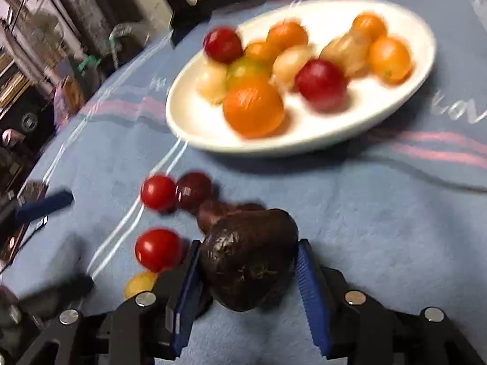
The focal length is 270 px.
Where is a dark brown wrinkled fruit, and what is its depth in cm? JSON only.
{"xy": [249, 249], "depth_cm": 10.1}
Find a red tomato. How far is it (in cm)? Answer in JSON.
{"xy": [158, 247], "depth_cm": 15.7}
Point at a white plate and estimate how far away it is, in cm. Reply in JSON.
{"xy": [195, 120], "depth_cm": 24.3}
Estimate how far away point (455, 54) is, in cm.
17.7
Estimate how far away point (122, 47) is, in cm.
139.0
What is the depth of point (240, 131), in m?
0.19
